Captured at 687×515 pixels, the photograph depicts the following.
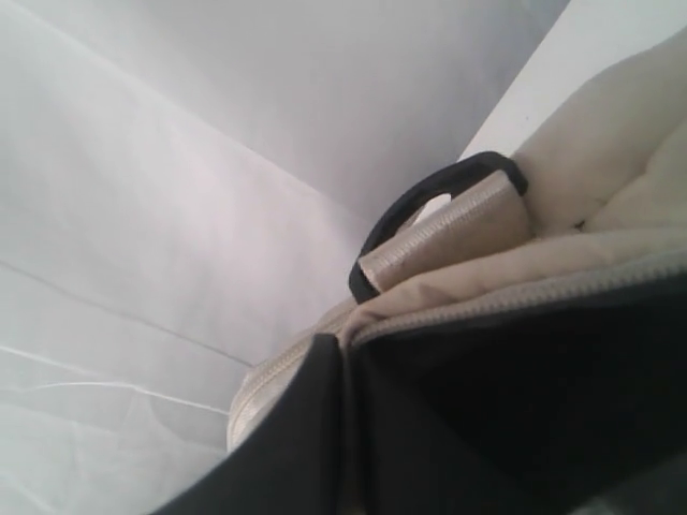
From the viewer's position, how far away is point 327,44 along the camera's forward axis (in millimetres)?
374

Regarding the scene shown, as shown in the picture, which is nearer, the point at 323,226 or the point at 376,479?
the point at 376,479

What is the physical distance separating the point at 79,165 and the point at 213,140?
86mm

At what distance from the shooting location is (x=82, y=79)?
322 millimetres

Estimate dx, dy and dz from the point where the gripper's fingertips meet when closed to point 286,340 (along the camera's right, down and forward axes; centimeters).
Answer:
(-5.1, 6.3, 34.7)

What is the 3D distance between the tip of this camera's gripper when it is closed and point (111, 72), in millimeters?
283

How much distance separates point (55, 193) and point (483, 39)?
0.335 meters

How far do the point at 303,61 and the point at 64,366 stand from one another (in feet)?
0.915

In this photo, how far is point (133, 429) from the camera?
17.00 inches

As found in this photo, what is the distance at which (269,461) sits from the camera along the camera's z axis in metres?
0.070

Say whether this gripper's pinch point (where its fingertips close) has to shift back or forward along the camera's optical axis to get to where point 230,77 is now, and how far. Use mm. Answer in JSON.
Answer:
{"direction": "forward", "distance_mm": 238}

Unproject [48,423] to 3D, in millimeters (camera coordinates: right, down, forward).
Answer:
(-218, 141, 398)

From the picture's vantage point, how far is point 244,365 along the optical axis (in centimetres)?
45.7

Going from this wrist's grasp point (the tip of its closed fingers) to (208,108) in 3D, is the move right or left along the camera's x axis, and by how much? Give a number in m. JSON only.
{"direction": "left", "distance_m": 0.092}

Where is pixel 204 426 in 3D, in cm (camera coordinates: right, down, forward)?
(-11.9, 16.8, 46.2)

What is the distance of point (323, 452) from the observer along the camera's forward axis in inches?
2.88

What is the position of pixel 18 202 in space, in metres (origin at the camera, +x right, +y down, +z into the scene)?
(-0.202, -0.020, 0.335)

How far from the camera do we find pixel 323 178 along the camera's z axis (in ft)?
1.377

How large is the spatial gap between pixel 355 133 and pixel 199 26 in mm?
138

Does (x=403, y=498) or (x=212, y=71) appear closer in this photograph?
(x=403, y=498)

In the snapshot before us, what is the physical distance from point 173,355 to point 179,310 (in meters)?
0.040

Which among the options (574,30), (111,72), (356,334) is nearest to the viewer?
(356,334)

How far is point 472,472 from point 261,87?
13.27 inches

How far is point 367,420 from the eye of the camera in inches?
3.31

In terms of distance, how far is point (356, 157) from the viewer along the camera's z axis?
0.425m

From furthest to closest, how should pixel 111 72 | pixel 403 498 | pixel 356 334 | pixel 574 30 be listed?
pixel 574 30 → pixel 111 72 → pixel 356 334 → pixel 403 498
